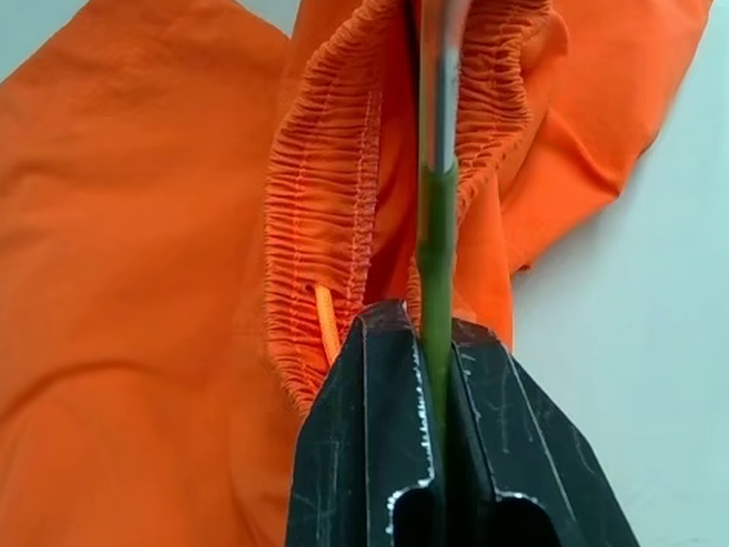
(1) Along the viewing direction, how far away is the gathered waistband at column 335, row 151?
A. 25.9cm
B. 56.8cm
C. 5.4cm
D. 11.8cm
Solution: D
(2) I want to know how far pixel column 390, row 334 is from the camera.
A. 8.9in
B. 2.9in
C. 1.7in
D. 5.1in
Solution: B
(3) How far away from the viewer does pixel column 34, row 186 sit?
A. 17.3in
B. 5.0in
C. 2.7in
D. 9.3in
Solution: D
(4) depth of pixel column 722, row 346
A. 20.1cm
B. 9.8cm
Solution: A
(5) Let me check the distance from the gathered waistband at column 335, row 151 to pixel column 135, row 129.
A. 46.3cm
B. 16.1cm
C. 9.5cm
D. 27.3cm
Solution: B
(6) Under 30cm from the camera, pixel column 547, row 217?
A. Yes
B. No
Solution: A
